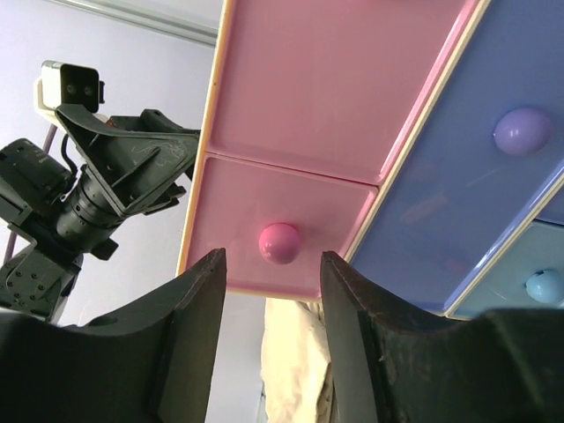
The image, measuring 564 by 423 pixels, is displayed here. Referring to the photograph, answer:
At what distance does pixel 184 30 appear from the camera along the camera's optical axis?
29.24 inches

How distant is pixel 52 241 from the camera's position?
1.127 ft

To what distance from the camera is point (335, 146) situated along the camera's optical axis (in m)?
0.137

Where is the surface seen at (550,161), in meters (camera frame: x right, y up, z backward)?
(0.119, 0.023, -0.149)

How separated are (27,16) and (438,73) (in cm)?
87.3

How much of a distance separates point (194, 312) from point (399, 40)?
10.8cm

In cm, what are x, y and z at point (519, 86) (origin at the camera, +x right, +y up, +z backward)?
(9.1, 4.8, -12.8)

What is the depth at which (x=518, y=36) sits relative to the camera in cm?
11.8

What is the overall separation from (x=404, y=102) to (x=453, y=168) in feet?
0.131

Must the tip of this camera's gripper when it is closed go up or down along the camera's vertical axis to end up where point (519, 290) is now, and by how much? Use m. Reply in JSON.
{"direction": "down", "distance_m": 0.026}

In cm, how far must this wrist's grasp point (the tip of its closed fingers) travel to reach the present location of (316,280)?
4.2

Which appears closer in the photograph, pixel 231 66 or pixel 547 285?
pixel 231 66

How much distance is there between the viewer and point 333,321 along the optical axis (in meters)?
0.107

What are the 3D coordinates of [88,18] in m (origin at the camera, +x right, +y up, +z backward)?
(-0.394, 0.412, -0.714)

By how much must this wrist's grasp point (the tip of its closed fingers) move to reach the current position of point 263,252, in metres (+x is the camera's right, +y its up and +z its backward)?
(-0.004, 0.001, -0.008)

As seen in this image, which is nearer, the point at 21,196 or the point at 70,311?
the point at 21,196

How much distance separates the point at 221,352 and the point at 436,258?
29.28 inches

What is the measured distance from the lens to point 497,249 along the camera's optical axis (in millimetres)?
178

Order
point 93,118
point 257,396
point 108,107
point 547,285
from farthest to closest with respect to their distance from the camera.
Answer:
1. point 257,396
2. point 108,107
3. point 93,118
4. point 547,285

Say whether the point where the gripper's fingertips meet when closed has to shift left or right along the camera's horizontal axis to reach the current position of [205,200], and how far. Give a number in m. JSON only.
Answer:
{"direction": "left", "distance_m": 0.028}

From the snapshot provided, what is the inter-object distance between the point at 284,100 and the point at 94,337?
0.103 meters

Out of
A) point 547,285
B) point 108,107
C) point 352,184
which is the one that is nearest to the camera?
point 352,184

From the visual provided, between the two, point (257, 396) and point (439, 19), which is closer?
point (439, 19)

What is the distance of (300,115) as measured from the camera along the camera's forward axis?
12.9 centimetres

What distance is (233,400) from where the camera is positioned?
32.93 inches

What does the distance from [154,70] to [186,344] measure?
78.7 centimetres

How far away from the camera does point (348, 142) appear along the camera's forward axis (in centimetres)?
13.6
